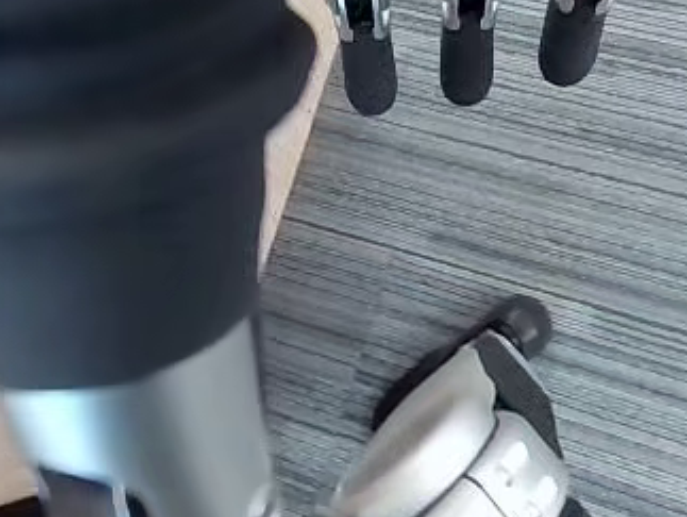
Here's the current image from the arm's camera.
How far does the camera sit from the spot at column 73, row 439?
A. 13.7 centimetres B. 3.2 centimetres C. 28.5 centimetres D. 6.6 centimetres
D. 6.6 centimetres

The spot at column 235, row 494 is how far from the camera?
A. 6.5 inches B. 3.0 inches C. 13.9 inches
B. 3.0 inches

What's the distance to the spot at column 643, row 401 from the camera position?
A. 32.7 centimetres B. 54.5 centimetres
B. 54.5 centimetres

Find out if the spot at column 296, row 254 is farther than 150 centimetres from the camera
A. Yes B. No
B. No

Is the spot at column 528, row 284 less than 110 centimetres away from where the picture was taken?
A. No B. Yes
B. Yes

